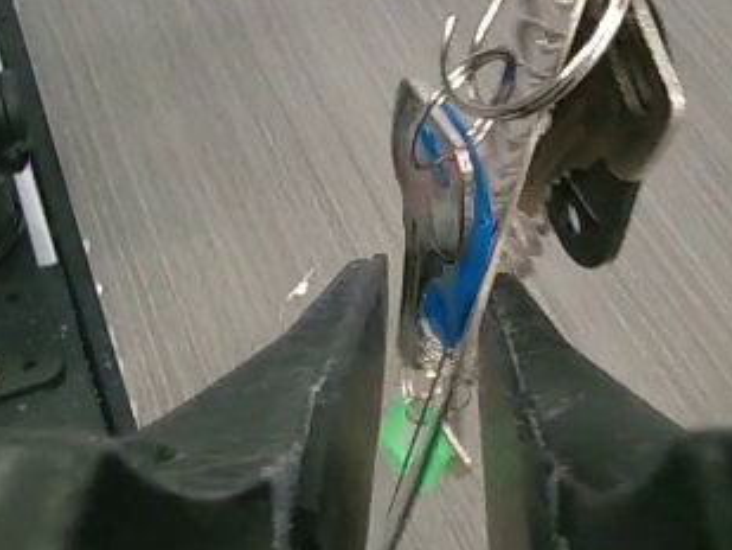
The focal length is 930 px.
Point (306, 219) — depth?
about 53.1 centimeters
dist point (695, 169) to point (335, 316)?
about 51.7 centimeters
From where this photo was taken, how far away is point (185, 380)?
about 47.1 centimeters
